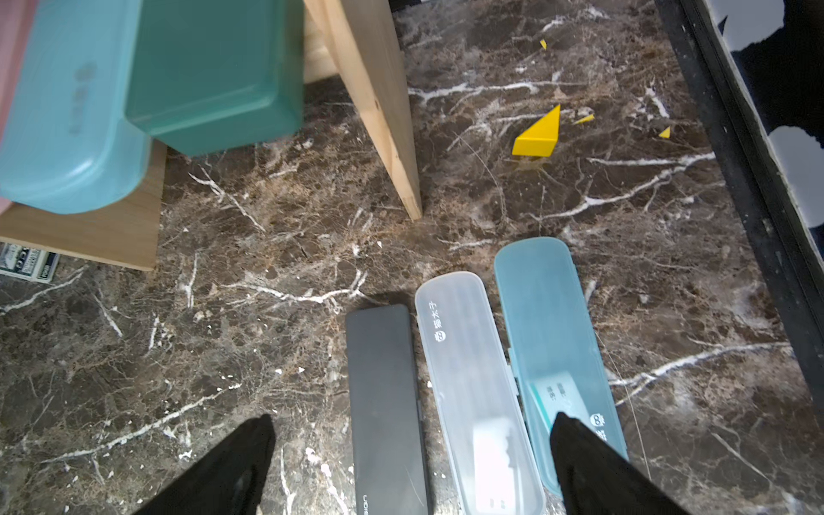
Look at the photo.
With the gripper as reference, the teal case at x=556, y=362 sits to the right.
The remaining forward travel before the fingers are even with the teal case at x=556, y=362 is fourteen centimetres.
